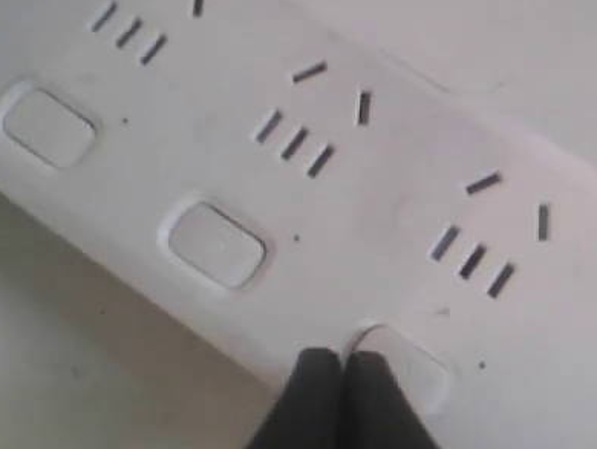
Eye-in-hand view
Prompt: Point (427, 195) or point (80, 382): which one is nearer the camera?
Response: Point (427, 195) and point (80, 382) differ in depth, and the closer of them is point (427, 195).

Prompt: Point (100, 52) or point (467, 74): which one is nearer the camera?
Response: Point (100, 52) and point (467, 74) differ in depth, and the closer of them is point (100, 52).

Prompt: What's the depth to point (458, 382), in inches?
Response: The distance between the lens and point (458, 382) is 5.0 inches.

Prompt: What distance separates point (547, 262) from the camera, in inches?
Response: Point (547, 262) has a depth from the camera of 5.3 inches.

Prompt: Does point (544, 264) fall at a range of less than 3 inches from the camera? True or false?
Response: false

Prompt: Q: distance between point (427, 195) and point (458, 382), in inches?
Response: Between point (427, 195) and point (458, 382), the distance is 1.4 inches.

